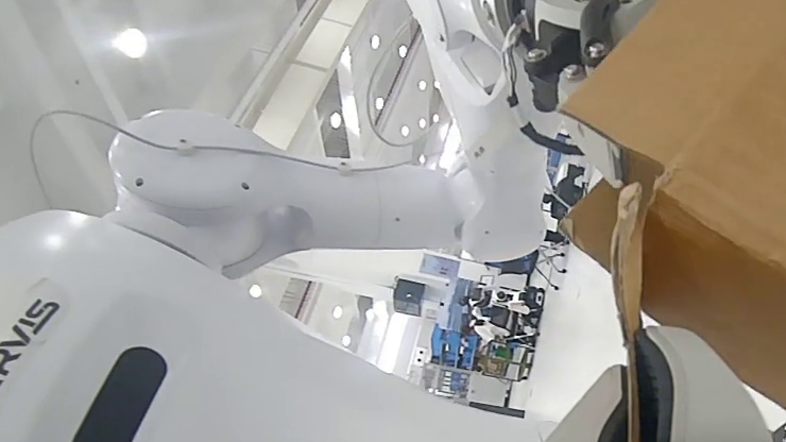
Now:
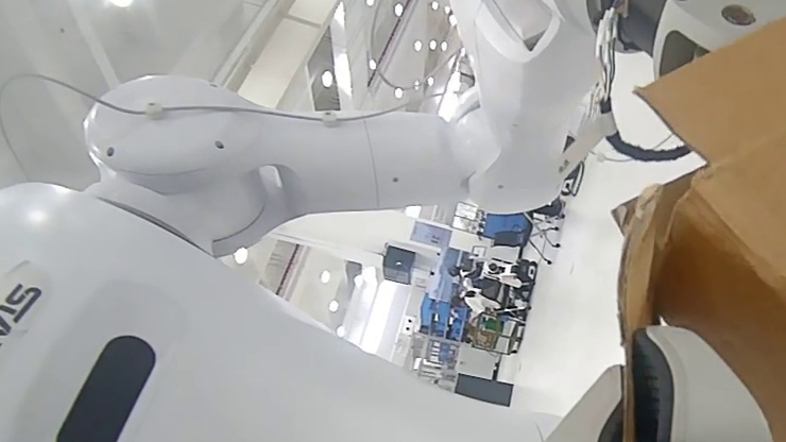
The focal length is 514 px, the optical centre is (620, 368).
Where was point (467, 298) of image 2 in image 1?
[477, 326]
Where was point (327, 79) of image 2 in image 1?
[336, 120]
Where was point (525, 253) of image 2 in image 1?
[532, 280]
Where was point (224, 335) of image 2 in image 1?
[232, 347]
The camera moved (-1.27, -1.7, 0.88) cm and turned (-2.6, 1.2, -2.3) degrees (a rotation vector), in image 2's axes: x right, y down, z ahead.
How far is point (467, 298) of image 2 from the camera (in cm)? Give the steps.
Same point in image 1: (477, 326)
Lens distortion: small
Without the rotation = (477, 326) rotated by (2.6, -1.2, 2.3) degrees = (467, 296)
Disparity in y = 296 - 298 = -2 px, too small to triangulate
Depth ≈ 530.7 cm
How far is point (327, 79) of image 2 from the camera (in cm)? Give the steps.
Same point in image 1: (336, 120)
Lens distortion: too large to triangulate
Depth ≈ 514.9 cm
